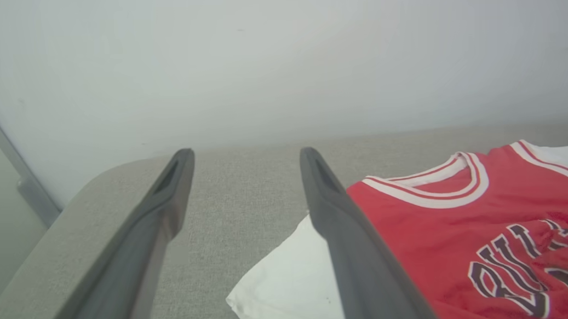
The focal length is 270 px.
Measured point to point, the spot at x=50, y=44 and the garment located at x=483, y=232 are 73.4 cm apart.
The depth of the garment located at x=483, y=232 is 27.6 cm.
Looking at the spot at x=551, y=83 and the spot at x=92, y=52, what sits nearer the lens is the spot at x=92, y=52.
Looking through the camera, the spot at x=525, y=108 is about 61.9 cm away.
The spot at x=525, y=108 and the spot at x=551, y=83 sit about 6.7 cm from each other.
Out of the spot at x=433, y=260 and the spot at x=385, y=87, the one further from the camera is the spot at x=385, y=87.
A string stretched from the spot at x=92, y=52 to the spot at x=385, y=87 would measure 59.3 cm.
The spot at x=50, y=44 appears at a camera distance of 45.4 cm.
